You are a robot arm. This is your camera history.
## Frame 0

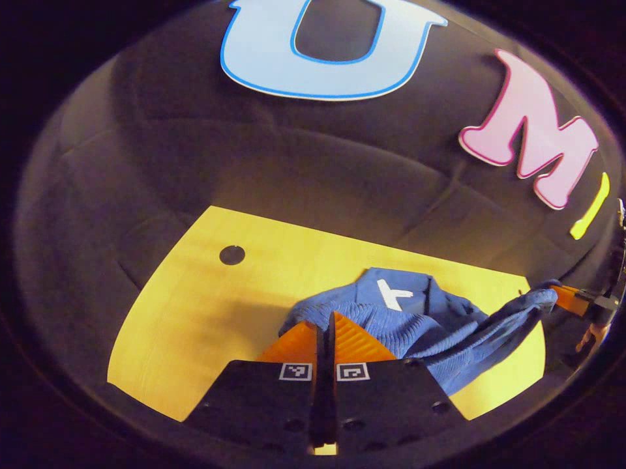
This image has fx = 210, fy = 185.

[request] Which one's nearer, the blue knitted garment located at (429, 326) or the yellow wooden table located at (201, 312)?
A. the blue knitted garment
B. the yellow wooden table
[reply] A
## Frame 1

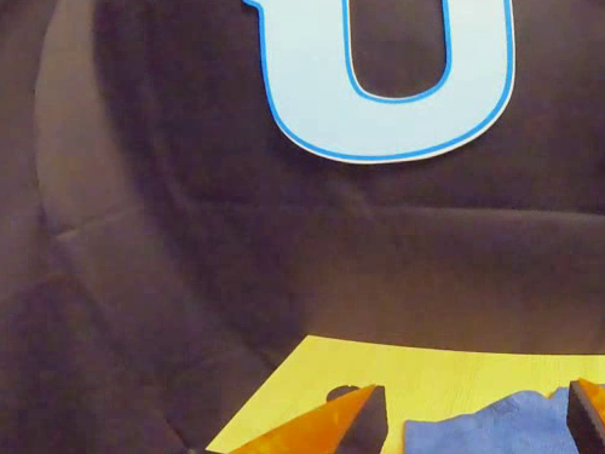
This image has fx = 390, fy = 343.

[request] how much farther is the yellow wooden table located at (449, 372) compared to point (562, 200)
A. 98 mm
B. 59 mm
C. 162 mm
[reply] C
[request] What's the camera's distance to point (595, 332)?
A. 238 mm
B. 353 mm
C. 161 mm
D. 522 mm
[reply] B
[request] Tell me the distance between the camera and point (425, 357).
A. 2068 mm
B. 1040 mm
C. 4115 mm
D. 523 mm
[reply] D
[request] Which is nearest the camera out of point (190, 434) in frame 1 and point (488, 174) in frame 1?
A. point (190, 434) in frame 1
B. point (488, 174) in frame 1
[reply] B
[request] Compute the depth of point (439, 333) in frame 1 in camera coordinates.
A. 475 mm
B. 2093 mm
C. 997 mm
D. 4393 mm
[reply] A
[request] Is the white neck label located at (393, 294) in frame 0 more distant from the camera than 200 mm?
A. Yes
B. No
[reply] A
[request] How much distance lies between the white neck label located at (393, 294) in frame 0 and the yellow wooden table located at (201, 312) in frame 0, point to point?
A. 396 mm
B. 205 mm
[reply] A
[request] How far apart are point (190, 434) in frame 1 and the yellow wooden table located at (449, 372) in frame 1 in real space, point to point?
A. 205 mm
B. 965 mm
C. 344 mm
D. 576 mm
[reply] D
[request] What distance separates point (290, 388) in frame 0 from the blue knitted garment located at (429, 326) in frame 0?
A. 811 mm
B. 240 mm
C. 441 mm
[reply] B
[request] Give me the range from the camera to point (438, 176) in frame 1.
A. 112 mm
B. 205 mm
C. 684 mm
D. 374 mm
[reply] D
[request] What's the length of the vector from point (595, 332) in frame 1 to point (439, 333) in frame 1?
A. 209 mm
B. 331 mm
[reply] A
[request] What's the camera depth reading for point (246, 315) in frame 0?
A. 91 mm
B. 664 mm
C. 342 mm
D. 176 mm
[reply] C
